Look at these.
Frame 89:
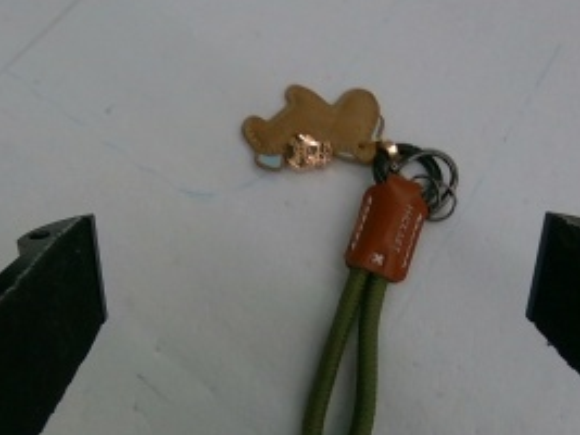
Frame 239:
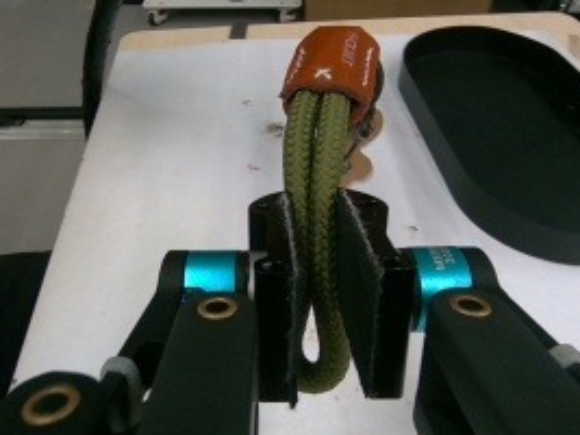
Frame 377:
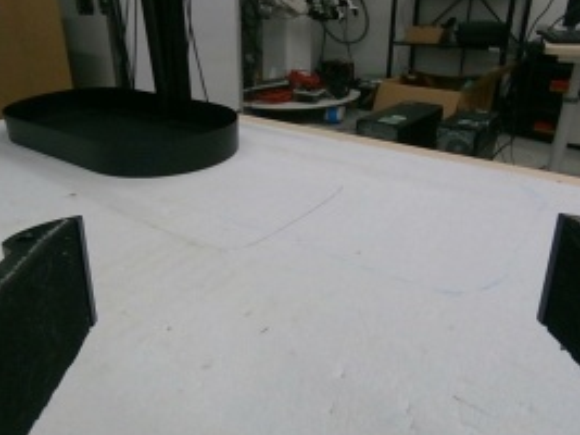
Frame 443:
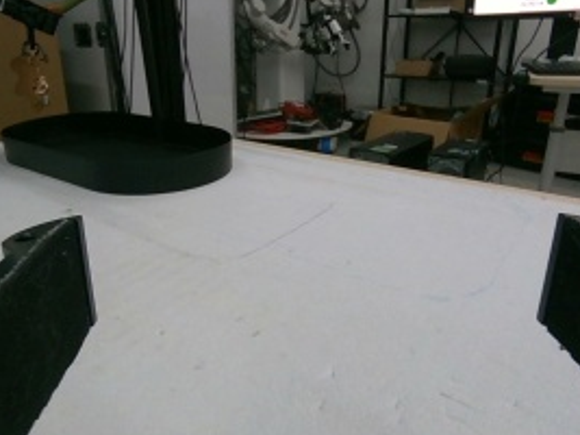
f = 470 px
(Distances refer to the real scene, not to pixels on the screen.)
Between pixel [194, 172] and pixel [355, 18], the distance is 126.1 inches.
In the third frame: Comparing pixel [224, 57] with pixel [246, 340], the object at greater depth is pixel [224, 57].
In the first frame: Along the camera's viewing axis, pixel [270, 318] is 6.6 inches out.
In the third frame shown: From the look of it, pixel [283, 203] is 13.5 inches from the camera.
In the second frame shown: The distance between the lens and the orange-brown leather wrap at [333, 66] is 4.2 inches.
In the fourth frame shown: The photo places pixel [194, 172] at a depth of 16.1 inches.
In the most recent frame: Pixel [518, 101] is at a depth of 101.4 inches.
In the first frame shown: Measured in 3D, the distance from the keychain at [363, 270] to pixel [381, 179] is 1.4 inches.
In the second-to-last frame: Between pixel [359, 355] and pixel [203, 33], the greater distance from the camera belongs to pixel [203, 33].
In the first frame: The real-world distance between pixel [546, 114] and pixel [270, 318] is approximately 5.4 inches.
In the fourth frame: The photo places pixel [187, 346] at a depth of 8.3 inches.
